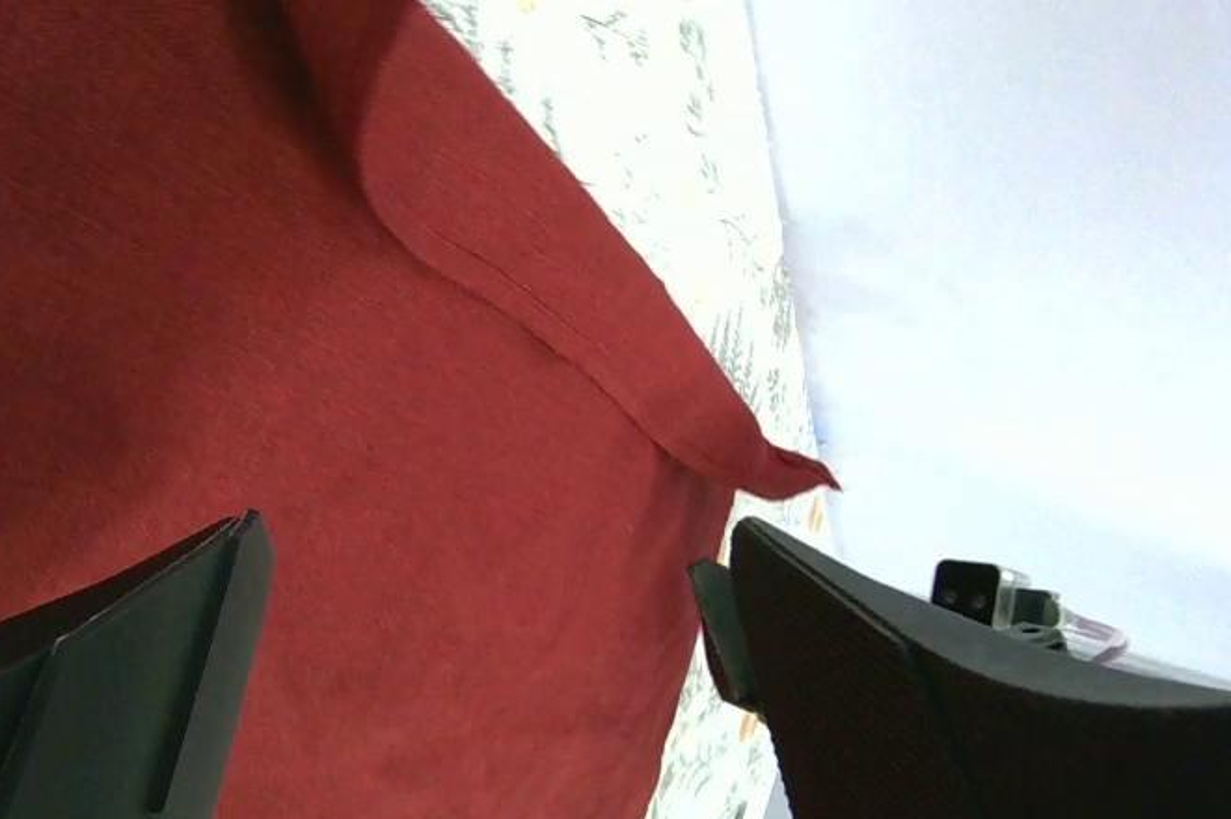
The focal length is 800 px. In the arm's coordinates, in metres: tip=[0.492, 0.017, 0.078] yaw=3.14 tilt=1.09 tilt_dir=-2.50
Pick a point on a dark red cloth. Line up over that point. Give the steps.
Dark red cloth: pixel (174, 267)
Going straight down, the gripper lands at: (271, 463)
Error right in the picture: about -0.019 m
Error up in the picture: about 0.046 m
Picture right, in the arm's axes = (cos(yaw), sin(yaw)) = (cos(3.14), sin(3.14)) = (-1.000, 0.002)
Picture up, in the arm's axes = (-sin(yaw), cos(yaw)) = (-0.002, -1.000)
Move = error right * picture right + error up * picture up = -0.019 * (-1.000, 0.002) + 0.046 * (-0.002, -1.000) = (0.019, -0.046) m
New position = tip + move = (0.492, 0.017) + (0.019, -0.046) = (0.511, -0.029) m
Length of the move = sqrt(0.019^2 + (-0.046)^2) = 0.050 m
Lined up to begin with (within 0.02 m)? 0.050 >= 0.02, so no
